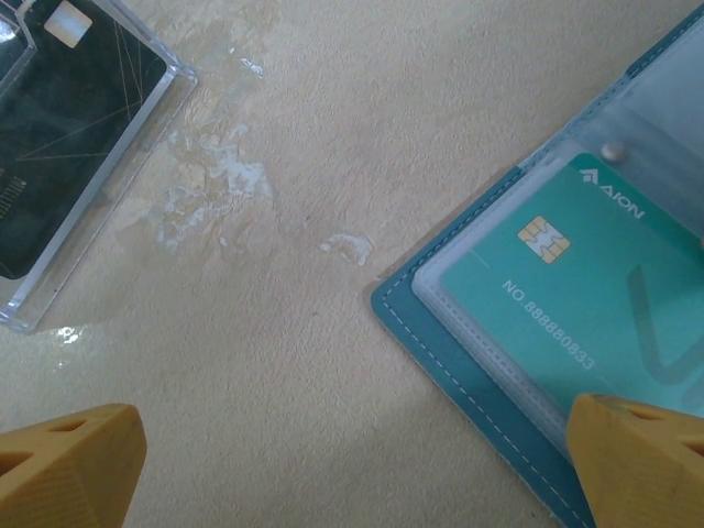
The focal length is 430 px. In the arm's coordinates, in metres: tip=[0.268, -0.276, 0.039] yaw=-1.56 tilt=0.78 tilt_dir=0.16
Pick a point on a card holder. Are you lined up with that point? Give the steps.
Card holder: pixel (473, 374)
Spot straight below the gripper: (363, 415)
Gap right in the picture ≈ 0.028 m
Gap up in the picture ≈ 0.010 m
Picture right, in the arm's axes = (cos(yaw), sin(yaw)) = (cos(-1.56), sin(-1.56)) = (0.011, -1.000)
Picture up, in the arm's axes = (-sin(yaw), cos(yaw)) = (1.000, 0.011)
Move = gap right * picture right + gap up * picture up = 0.028 * (0.011, -1.000) + 0.010 * (1.000, 0.011) = (0.010, -0.028) m
Target = tip + move = (0.268, -0.276) + (0.010, -0.028) = (0.278, -0.304) m
Distance to move = sqrt(0.010^2 + (-0.028)^2) = 0.030 m
Lined up (within 0.02 m)? 0.030 >= 0.02, so no
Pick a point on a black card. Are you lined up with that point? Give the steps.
Black card: pixel (66, 143)
Spot straight below the gripper: (363, 415)
Gap right in the picture ≈ -0.091 m
Gap up in the picture ≈ 0.079 m
Picture right, in the arm's axes = (cos(yaw), sin(yaw)) = (cos(-1.56), sin(-1.56)) = (0.011, -1.000)
Picture up, in the arm's axes = (-sin(yaw), cos(yaw)) = (1.000, 0.011)
Move = gap right * picture right + gap up * picture up = -0.091 * (0.011, -1.000) + 0.079 * (1.000, 0.011) = (0.078, 0.092) m
Target = tip + move = (0.268, -0.276) + (0.078, 0.092) = (0.346, -0.184) m
Distance to move = sqrt(0.078^2 + 0.092^2) = 0.121 m
Lined up (within 0.02 m)? 0.121 >= 0.02, so no
